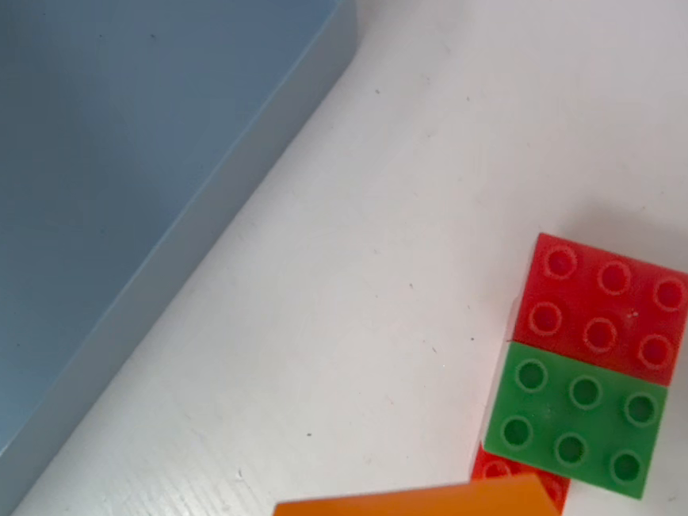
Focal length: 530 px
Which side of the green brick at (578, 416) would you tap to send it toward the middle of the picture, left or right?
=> right
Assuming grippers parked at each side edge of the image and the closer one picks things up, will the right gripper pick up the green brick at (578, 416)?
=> yes
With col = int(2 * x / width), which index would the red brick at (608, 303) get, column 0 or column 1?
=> column 1
